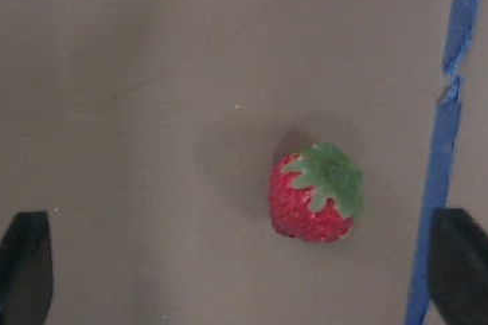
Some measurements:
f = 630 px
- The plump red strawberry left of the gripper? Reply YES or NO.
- NO.
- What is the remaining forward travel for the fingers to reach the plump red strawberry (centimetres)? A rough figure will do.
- 4 centimetres.
